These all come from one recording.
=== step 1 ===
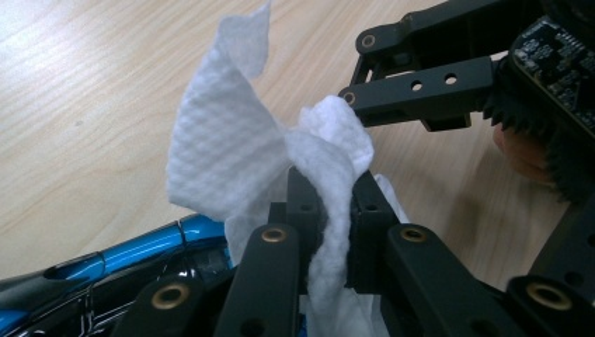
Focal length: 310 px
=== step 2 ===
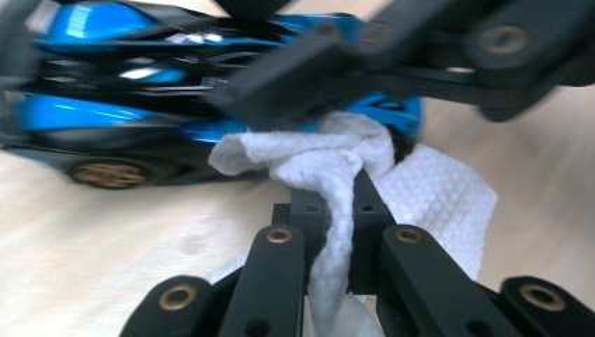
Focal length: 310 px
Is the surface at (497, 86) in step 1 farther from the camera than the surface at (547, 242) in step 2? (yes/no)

No

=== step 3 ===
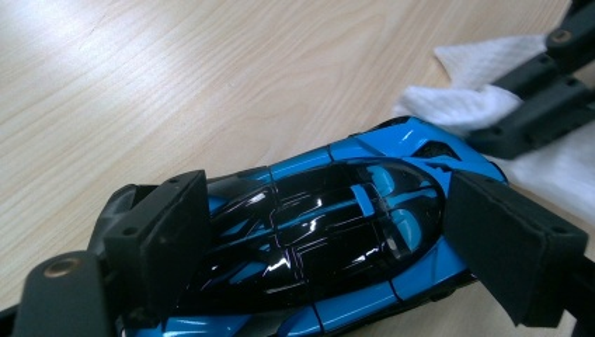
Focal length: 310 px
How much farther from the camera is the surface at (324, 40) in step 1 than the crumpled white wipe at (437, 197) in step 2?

9.9 cm

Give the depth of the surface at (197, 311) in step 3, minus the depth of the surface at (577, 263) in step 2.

-4.6 cm

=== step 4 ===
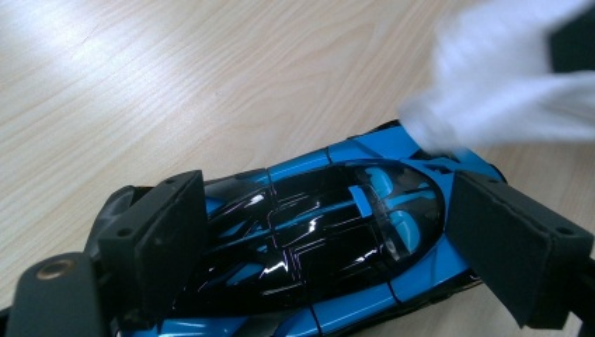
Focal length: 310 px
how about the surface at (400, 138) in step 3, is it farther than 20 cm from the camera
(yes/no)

No

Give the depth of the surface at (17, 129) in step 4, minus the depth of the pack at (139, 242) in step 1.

7.6 cm

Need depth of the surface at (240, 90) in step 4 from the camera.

18.0 cm

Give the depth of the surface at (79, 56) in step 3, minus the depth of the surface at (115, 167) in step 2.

11.0 cm

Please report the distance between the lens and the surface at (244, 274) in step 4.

8.3 cm

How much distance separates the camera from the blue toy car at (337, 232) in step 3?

8.6 cm

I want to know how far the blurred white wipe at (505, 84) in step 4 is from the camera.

9.6 cm

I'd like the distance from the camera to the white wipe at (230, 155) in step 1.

8.1 cm

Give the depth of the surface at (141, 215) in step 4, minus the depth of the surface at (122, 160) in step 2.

-2.2 cm

